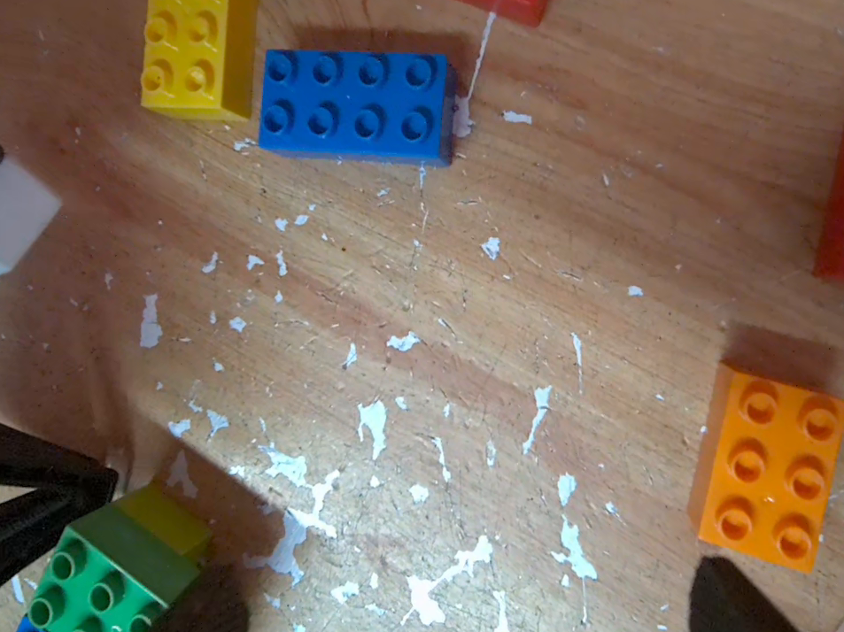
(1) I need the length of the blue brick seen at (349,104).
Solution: 6.6 cm
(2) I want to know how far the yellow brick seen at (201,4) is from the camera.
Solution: 21.4 cm
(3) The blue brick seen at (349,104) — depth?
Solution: 20.0 cm
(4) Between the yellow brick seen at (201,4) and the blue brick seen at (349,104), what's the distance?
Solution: 6.8 cm
